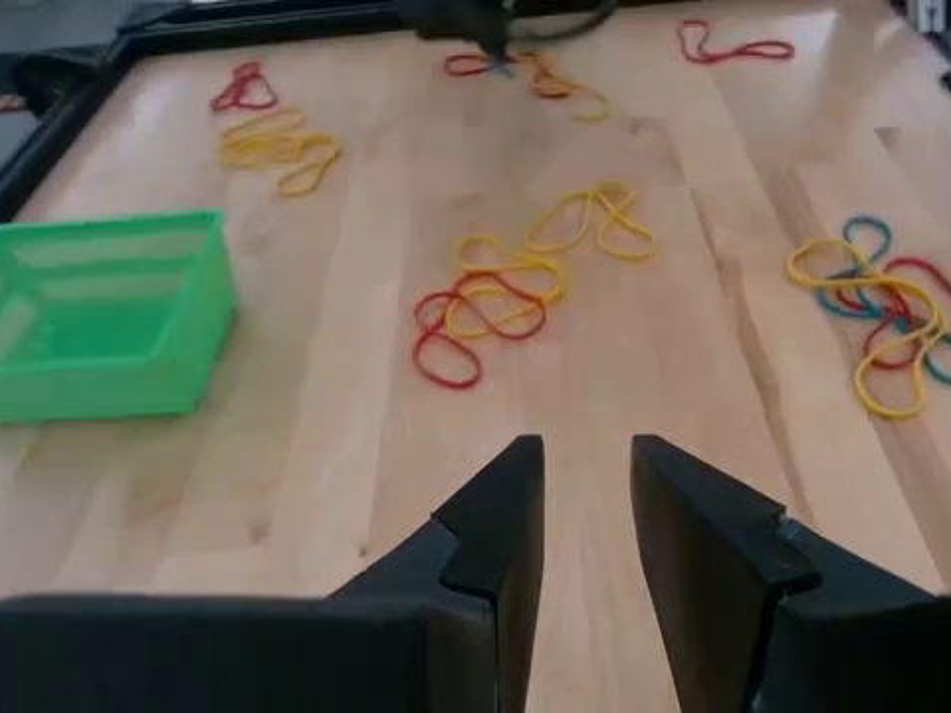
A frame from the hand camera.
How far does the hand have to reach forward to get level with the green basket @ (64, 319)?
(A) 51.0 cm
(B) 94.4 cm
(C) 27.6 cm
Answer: (C)
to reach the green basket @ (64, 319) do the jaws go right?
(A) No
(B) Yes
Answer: (A)
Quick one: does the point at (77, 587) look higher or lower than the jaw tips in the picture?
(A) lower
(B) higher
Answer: (A)
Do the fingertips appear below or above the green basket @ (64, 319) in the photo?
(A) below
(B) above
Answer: (A)
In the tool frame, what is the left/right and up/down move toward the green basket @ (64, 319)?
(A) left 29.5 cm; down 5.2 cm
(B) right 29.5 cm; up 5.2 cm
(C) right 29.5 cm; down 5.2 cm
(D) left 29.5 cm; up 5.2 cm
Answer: (A)
